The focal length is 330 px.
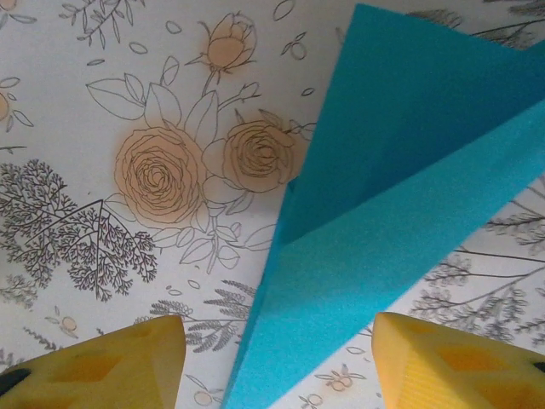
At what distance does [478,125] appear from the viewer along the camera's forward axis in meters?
0.10

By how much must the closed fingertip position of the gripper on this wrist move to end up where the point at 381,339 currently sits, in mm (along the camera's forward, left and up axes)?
(-7, -27, 0)

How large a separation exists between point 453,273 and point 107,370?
110 mm

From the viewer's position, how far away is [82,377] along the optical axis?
0.07 m

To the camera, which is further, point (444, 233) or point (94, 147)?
point (94, 147)

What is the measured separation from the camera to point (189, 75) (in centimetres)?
11.9

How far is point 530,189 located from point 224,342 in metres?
0.13

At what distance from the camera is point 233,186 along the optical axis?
126 millimetres

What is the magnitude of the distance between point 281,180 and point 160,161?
4.8 centimetres

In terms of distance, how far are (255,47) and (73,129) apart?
0.267ft

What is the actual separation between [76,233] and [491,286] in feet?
0.55

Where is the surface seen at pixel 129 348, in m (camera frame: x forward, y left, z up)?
(0.071, 0.031, -0.031)

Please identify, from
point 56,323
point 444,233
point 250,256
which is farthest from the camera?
point 56,323

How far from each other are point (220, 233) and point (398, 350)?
3.05 inches

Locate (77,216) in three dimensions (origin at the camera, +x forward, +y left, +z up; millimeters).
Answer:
(144, 86, -5)

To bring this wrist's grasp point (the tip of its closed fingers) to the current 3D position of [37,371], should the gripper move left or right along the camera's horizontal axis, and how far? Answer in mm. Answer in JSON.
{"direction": "left", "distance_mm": 47}

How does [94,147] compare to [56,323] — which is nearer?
[94,147]

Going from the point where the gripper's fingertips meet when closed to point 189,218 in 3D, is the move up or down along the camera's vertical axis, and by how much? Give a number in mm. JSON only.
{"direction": "up", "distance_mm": 30}

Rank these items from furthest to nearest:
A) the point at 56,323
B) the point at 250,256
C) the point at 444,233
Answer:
1. the point at 56,323
2. the point at 250,256
3. the point at 444,233

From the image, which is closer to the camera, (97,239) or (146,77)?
(146,77)

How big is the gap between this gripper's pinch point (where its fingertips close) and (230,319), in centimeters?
5.2

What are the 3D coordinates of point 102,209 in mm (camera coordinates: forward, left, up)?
(140, 73, -2)

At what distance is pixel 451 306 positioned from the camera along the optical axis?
120 mm

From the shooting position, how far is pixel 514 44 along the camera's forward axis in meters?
0.10

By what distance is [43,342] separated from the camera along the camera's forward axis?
165 mm

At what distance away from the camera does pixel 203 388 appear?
0.15m

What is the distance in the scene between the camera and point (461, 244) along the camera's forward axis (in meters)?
0.11
